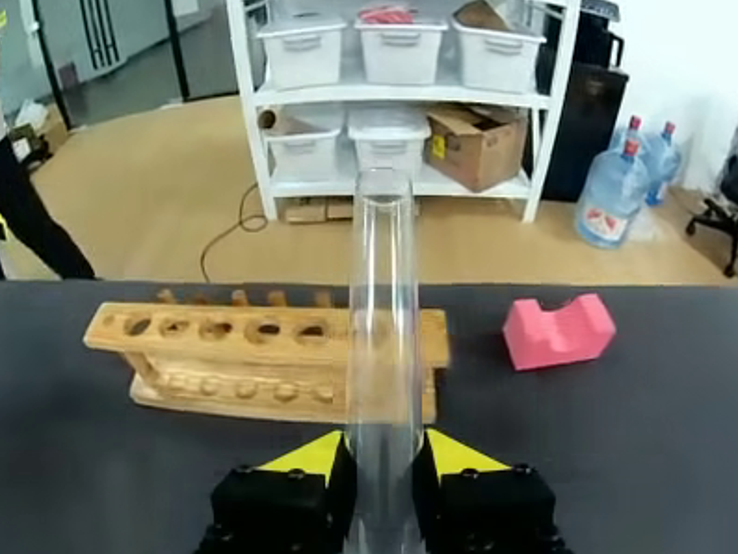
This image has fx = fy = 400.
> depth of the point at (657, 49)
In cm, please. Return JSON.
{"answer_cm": 130.9}
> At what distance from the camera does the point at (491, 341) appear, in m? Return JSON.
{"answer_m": 0.311}
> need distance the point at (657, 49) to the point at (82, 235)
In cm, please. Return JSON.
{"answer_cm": 317.3}
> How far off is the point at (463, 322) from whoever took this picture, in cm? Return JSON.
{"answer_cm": 32.6}
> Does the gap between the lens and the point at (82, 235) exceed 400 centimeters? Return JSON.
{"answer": false}
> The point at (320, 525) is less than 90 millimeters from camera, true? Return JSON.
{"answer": true}
